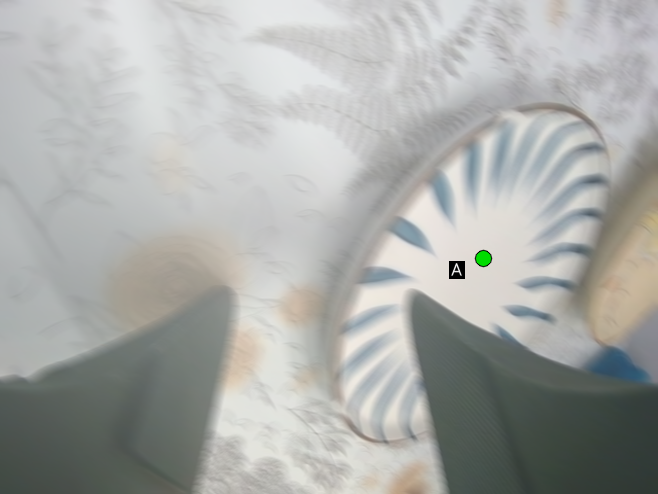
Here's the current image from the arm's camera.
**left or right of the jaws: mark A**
right

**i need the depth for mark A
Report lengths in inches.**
8.9

